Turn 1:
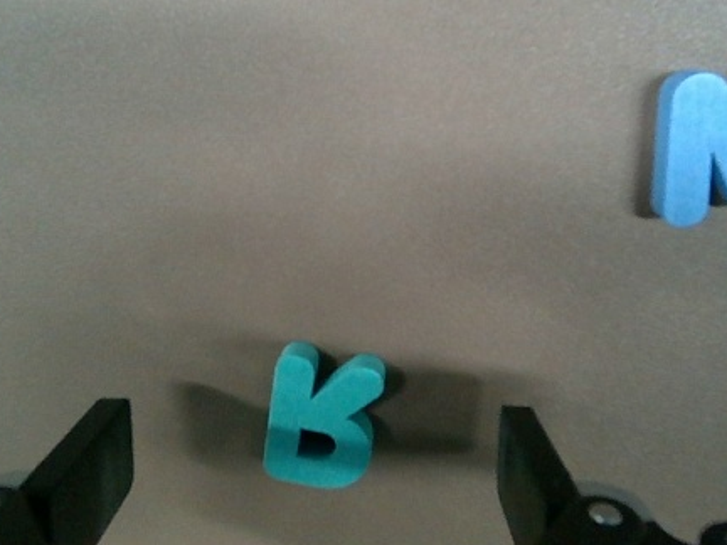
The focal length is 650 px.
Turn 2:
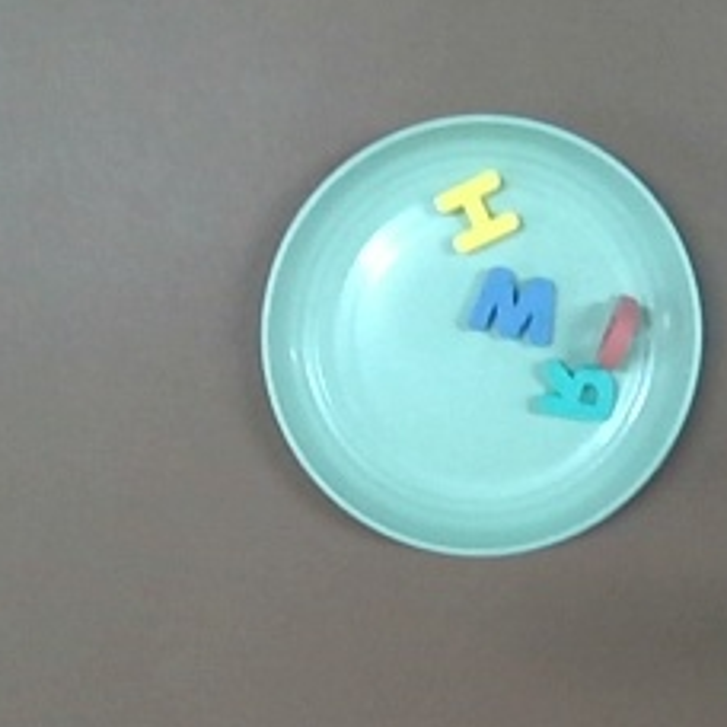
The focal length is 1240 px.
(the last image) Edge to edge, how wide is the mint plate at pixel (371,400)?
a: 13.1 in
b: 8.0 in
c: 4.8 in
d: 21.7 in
b
